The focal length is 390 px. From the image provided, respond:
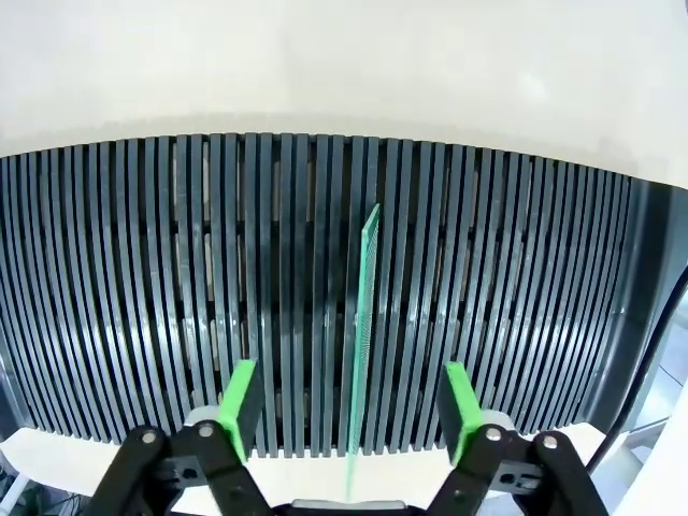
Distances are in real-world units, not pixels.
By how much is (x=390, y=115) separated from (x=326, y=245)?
0.243 feet

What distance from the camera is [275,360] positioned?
0.195 meters

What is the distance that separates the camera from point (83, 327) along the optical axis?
17.4 cm

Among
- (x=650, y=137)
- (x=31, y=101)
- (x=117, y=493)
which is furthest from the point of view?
(x=650, y=137)

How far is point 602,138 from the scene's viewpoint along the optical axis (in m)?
0.198

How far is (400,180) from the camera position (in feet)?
0.566

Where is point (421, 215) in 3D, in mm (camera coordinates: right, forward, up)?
(37, 177, 25)

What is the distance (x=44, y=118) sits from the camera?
15.9 centimetres

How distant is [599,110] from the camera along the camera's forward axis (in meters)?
0.192

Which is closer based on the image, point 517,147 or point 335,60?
point 335,60

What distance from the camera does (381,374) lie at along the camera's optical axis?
20.2 cm

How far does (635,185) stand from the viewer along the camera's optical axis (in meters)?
0.186

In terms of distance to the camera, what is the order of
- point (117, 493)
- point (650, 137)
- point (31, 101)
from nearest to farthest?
1. point (117, 493)
2. point (31, 101)
3. point (650, 137)

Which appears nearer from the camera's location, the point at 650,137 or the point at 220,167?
the point at 220,167

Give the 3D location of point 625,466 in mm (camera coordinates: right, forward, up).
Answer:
(438, 425, -304)

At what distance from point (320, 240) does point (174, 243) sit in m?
0.070

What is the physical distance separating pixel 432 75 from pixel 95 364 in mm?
241

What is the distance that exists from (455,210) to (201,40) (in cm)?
15.3

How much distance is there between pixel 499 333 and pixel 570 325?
5.2 centimetres

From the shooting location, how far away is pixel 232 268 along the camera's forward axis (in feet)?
0.575

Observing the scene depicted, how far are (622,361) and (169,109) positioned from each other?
31.3 cm

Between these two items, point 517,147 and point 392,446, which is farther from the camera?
point 392,446

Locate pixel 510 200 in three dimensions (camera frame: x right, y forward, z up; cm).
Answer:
(8.4, 17.9, 3.5)
